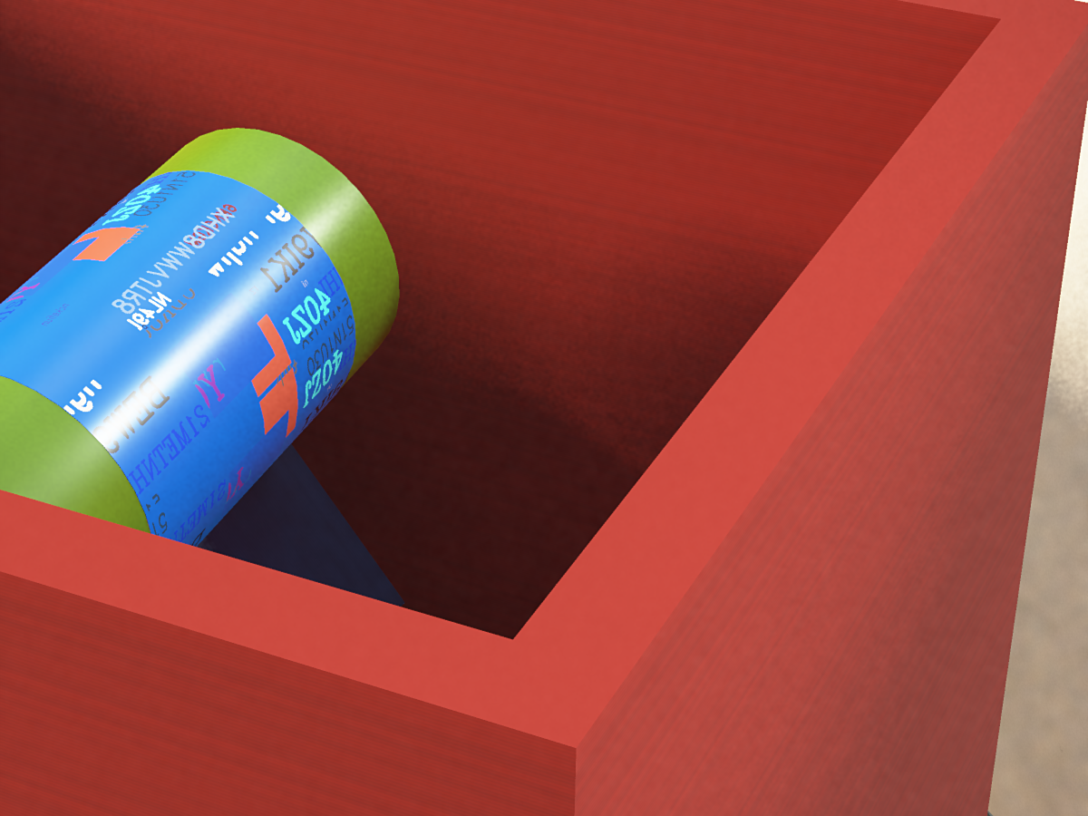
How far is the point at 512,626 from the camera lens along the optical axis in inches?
19.11

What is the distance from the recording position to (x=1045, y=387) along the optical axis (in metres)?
0.42

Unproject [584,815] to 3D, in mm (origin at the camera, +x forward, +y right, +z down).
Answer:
(238, 4, 39)

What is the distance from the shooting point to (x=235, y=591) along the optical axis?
9.90 inches

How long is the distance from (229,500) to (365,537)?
0.12 meters

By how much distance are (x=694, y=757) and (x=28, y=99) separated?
0.25 m

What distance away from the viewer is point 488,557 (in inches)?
18.87

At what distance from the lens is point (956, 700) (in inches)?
16.27

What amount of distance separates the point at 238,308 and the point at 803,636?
0.366 feet

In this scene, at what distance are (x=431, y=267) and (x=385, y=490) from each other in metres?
0.05

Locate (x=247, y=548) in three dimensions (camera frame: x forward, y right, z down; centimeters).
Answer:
(42.5, -5.1, 2.4)

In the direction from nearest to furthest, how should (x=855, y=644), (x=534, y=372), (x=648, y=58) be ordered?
(x=855, y=644)
(x=648, y=58)
(x=534, y=372)

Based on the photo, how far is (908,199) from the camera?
0.33 meters

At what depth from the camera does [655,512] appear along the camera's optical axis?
265mm

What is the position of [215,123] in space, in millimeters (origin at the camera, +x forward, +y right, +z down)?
(456, -61, -53)

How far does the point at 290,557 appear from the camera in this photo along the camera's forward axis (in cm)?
43.2

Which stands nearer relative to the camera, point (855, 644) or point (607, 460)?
point (855, 644)

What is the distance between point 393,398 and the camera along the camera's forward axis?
1.542ft

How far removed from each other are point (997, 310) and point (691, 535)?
0.12 m

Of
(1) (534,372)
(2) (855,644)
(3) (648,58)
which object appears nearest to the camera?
(2) (855,644)

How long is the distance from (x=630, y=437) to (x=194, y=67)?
4.12 inches

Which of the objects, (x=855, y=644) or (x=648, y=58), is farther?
(x=648, y=58)
